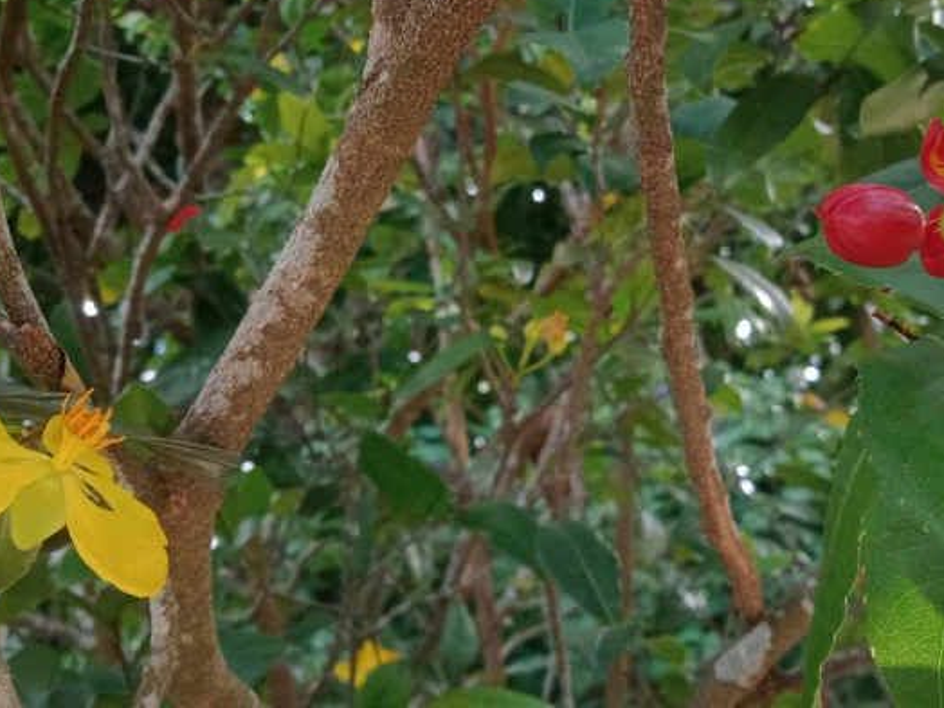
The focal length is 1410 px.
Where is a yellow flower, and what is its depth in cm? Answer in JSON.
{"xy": [20, 480], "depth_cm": 18.2}
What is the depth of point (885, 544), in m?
0.198
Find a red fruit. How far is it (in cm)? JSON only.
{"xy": [872, 224], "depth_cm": 20.9}
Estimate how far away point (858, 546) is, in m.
0.203
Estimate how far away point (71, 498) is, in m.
0.183
